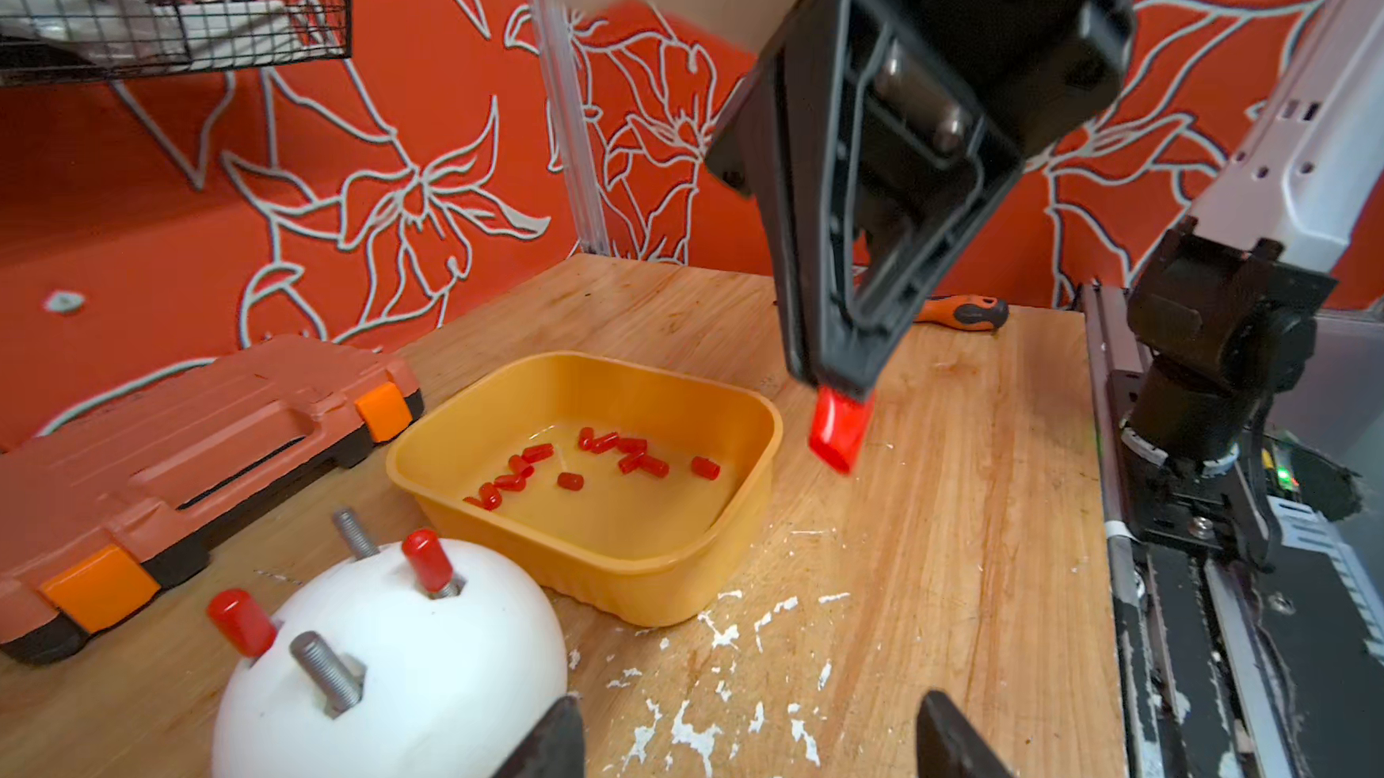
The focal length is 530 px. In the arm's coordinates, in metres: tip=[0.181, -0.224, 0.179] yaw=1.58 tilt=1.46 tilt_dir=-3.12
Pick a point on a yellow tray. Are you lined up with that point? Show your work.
Yellow tray: pixel (633, 593)
Going straight down, the gripper lands: below the picture
Offset right in the picture ~ -0.068 m
Offset up in the picture ~ 0.131 m
Picture right, in the arm's axes = (cos(yaw), sin(yaw)) = (cos(1.58), sin(1.58)) = (-0.009, 1.000)
Picture up, in the arm's axes = (-sin(yaw), cos(yaw)) = (-1.000, -0.009)
Move = offset right * picture right + offset up * picture up = -0.068 * (-0.009, 1.000) + 0.131 * (-1.000, -0.009) = (-0.130, -0.069) m
Target = tip + move = (0.181, -0.224) + (-0.130, -0.069) = (0.051, -0.293) m
Distance to move = sqrt((-0.130)**2 + (-0.069)**2) = 0.147 m
Lined up (within 0.02 m)? 0.147 >= 0.02, so no
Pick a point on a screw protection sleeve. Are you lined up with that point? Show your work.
Screw protection sleeve: pixel (836, 436)
Going straight down, the gripper lands: below the picture
Offset right in the picture ~ 0.025 m
Offset up in the picture ~ 0.058 m
Picture right, in the arm's axes = (cos(yaw), sin(yaw)) = (cos(1.58), sin(1.58)) = (-0.009, 1.000)
Picture up, in the arm's axes = (-sin(yaw), cos(yaw)) = (-1.000, -0.009)
Move = offset right * picture right + offset up * picture up = 0.025 * (-0.009, 1.000) + 0.058 * (-1.000, -0.009) = (-0.058, 0.024) m
Target = tip + move = (0.181, -0.224) + (-0.058, 0.024) = (0.123, -0.200) m
Distance to move = sqrt((-0.058)**2 + 0.024**2) = 0.063 m
Lined up (within 0.02 m)? 0.063 >= 0.02, so no
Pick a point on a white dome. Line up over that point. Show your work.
White dome: pixel (387, 749)
Going straight down, the gripper lands: below the picture
Offset right in the picture ~ -0.119 m
Offset up in the picture ~ 0.034 m
Picture right, in the arm's axes = (cos(yaw), sin(yaw)) = (cos(1.58), sin(1.58)) = (-0.009, 1.000)
Picture up, in the arm's axes = (-sin(yaw), cos(yaw)) = (-1.000, -0.009)
Move = offset right * picture right + offset up * picture up = -0.119 * (-0.009, 1.000) + 0.034 * (-1.000, -0.009) = (-0.033, -0.119) m
Target = tip + move = (0.181, -0.224) + (-0.033, -0.119) = (0.148, -0.343) m
Distance to move = sqrt((-0.033)**2 + (-0.119)**2) = 0.123 m
Lined up already (within 0.02 m)? 0.123 >= 0.02, so no
